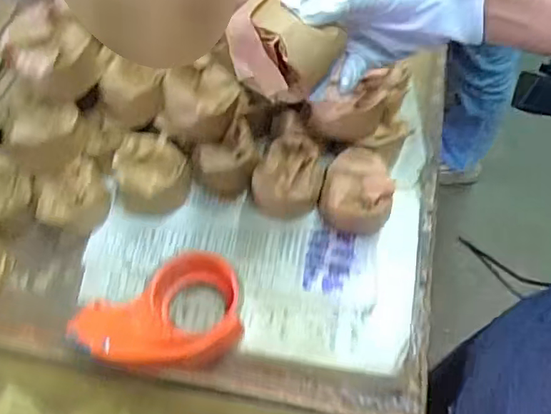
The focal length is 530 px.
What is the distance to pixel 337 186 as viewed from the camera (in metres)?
0.540

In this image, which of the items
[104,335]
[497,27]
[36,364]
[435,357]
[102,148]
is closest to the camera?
[497,27]

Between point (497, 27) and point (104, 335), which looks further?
point (104, 335)

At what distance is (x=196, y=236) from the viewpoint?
0.563 meters

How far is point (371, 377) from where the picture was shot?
0.482 metres

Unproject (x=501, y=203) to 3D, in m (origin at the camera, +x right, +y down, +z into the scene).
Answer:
(0.634, -0.009, 1.476)

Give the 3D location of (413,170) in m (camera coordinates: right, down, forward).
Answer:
(0.154, -0.040, 0.584)

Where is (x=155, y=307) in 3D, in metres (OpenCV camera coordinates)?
(-0.107, 0.089, 0.468)

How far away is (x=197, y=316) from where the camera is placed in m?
0.521

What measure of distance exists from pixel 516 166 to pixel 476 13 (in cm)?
122.3

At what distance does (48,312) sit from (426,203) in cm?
41.1

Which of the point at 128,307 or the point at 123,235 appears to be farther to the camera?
the point at 123,235

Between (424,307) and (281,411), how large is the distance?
0.172 m

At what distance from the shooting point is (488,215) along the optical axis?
149.1 cm

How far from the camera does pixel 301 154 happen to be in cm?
55.7

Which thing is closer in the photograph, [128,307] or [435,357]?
[128,307]

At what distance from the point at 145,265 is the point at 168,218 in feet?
0.183

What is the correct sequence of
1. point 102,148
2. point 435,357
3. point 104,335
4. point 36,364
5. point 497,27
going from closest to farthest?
point 497,27 < point 104,335 < point 36,364 < point 102,148 < point 435,357

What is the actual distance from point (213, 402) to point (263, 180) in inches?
8.63

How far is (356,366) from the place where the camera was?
49.2 cm

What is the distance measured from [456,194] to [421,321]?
3.536ft

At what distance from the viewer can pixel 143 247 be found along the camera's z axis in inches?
22.06

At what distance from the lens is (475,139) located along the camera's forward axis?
1485 millimetres
